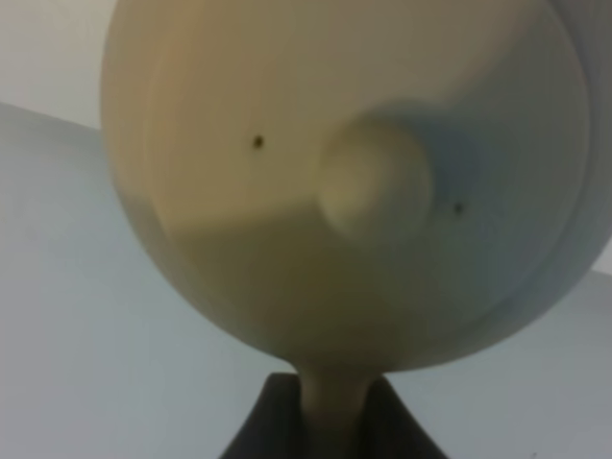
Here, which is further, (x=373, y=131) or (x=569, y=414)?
(x=569, y=414)

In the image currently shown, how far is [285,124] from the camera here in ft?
0.300

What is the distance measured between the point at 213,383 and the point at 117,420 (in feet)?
0.210

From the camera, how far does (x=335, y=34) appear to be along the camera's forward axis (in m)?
0.088

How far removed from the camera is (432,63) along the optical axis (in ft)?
0.291

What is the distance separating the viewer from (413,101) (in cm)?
9.0

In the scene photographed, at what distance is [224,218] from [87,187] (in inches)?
15.27

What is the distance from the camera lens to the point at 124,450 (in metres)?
0.399

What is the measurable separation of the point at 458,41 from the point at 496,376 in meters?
0.319

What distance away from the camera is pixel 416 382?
0.377m

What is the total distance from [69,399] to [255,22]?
378 mm

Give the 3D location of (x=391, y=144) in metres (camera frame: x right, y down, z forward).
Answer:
(0.012, -0.012, 0.091)

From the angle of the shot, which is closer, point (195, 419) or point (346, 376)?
point (346, 376)

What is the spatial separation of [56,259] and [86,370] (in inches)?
3.19

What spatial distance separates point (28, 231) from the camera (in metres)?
0.451

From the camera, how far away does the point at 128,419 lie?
0.404 meters

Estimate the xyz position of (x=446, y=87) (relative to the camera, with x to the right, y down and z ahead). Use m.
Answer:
(0.020, -0.020, 0.090)

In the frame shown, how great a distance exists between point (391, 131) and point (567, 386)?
33.0 centimetres

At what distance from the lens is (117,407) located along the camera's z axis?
1.334 ft

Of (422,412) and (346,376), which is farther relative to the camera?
(422,412)

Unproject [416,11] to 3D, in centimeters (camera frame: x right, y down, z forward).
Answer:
(1.5, -3.0, 8.7)
